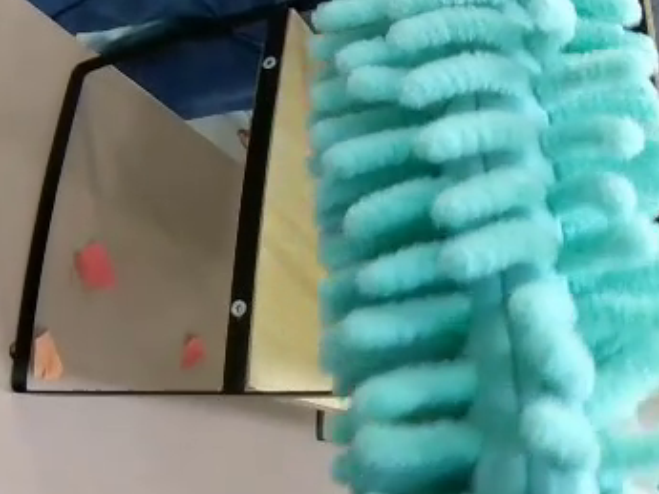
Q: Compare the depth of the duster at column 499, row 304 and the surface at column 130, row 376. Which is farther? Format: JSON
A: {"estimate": "surface at column 130, row 376"}
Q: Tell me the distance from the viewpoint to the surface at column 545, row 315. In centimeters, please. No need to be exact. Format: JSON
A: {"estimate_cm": 9}
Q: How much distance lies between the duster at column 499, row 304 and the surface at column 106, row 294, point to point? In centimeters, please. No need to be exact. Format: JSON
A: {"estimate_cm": 39}
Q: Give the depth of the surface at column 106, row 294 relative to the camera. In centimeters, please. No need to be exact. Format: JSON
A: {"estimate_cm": 45}
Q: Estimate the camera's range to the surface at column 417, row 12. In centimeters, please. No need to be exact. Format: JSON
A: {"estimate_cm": 11}
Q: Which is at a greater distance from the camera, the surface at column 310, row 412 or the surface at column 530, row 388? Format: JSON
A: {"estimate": "surface at column 310, row 412"}
